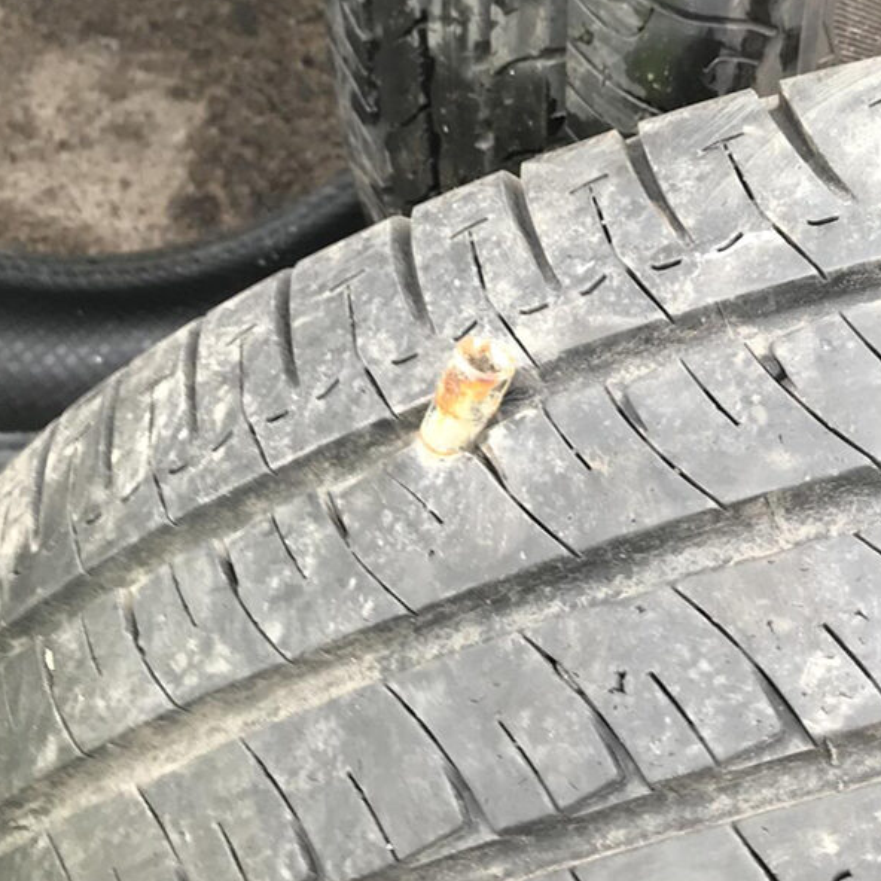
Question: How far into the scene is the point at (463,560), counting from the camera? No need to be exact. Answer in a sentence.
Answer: It's 16 in away.

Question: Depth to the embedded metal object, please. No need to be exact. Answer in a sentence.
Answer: That's 16 in.

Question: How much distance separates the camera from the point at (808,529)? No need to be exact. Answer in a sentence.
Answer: That's 15 in.

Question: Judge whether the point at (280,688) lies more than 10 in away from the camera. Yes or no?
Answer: yes

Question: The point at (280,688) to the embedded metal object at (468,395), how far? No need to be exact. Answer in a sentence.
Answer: That's roughly 3 in.

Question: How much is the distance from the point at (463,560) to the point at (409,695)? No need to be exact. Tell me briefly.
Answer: Just about 1 in.

